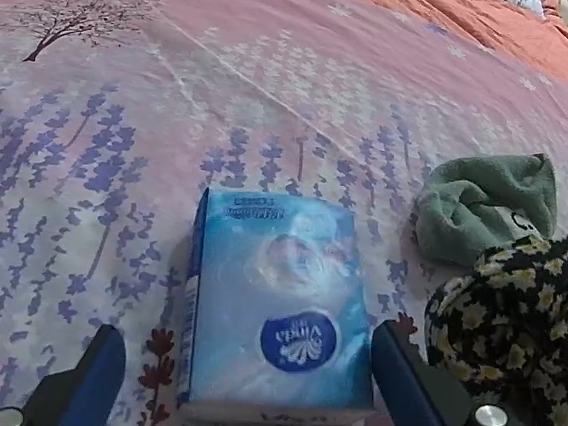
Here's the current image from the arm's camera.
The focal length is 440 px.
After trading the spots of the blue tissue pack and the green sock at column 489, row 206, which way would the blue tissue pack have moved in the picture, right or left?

right

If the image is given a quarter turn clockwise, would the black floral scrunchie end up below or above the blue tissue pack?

below

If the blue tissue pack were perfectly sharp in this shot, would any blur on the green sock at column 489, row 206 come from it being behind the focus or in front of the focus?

behind the focus

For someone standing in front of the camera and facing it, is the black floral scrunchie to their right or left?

left

